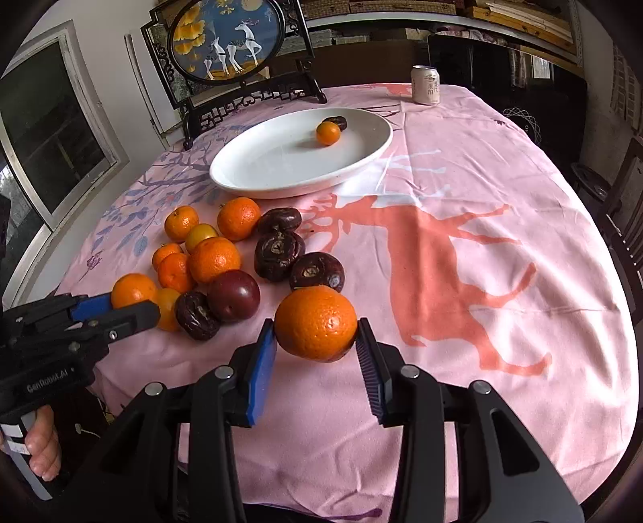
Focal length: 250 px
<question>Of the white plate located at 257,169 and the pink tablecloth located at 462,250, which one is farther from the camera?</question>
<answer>That would be the white plate.</answer>
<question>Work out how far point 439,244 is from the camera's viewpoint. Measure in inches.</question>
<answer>Approximately 7.3 inches.</answer>
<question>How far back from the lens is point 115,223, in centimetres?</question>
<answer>36.9 centimetres from the camera.</answer>
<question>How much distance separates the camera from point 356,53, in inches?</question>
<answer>It's 34.4 inches away.</answer>
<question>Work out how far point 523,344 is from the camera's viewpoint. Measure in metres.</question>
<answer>0.116 metres from the camera.</answer>
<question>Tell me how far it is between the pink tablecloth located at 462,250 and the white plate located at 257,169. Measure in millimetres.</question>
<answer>I get 277 millimetres.</answer>
